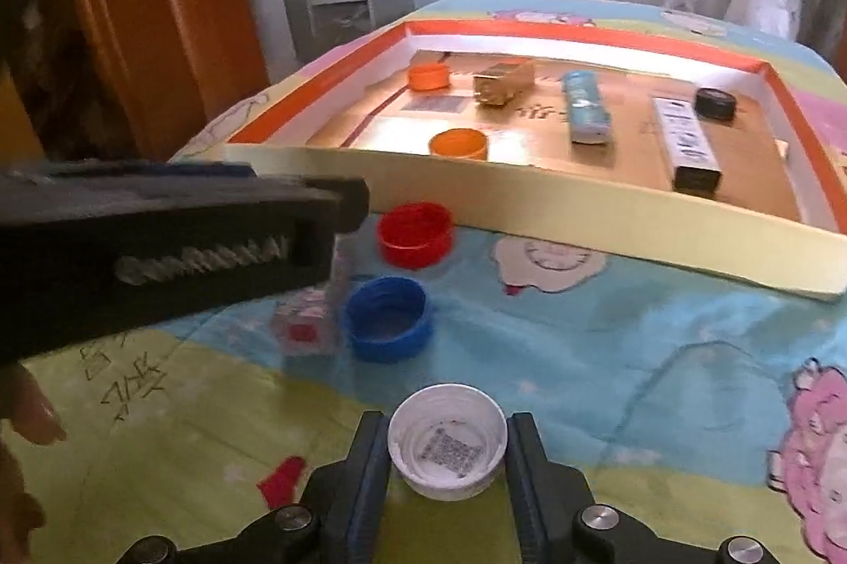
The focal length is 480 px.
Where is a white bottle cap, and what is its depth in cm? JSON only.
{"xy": [449, 454], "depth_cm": 11.7}
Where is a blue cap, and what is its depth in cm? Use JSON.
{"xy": [387, 320], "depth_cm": 16.6}
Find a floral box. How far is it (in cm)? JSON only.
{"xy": [305, 326], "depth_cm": 15.4}
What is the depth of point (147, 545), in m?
0.062
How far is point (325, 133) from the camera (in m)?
0.280
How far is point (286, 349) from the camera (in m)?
0.162
